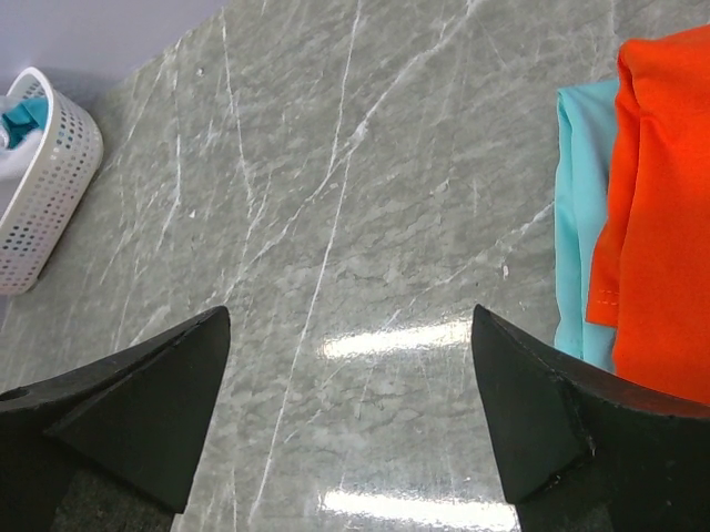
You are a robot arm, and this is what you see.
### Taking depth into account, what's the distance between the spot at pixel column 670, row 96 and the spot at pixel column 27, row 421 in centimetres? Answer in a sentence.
Measured in 3D, the distance from the spot at pixel column 670, row 96 to the spot at pixel column 27, row 421 is 28.9 cm.

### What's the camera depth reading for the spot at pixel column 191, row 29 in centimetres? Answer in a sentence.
The camera sees the spot at pixel column 191, row 29 at a depth of 60.0 cm.

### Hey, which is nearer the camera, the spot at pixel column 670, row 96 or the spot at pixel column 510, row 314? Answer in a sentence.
Measured from the camera, the closer of the spot at pixel column 670, row 96 and the spot at pixel column 510, row 314 is the spot at pixel column 670, row 96.

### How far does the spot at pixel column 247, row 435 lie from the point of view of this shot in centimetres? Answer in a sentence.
The range from the camera to the spot at pixel column 247, row 435 is 38.7 cm.

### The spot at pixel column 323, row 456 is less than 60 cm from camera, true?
yes

